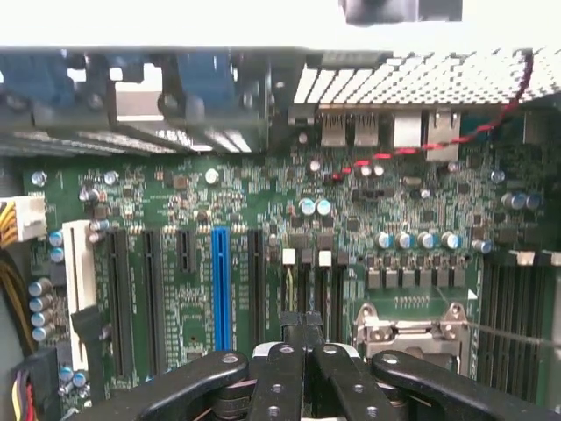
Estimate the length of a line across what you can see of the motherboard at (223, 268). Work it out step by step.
Actual span ≈ 31.5 cm
Edge pixels: (34, 282), (554, 245)
Span in the image = √((554 − 34)² + (282 − 245)²) = 521 px
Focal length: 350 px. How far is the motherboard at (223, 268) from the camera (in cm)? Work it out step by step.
Distance = focal length × actual span ÷ span in the image = 350 × 31.5 ÷ 521 = 21.2 cm
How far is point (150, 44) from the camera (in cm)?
5.4
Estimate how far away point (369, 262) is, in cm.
20.9
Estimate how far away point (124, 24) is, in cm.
5.2
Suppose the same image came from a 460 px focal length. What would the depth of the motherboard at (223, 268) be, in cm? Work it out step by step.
Distance = focal length × actual span ÷ span in the image = 460 × 31.5 ÷ 521 = 27.8 cm
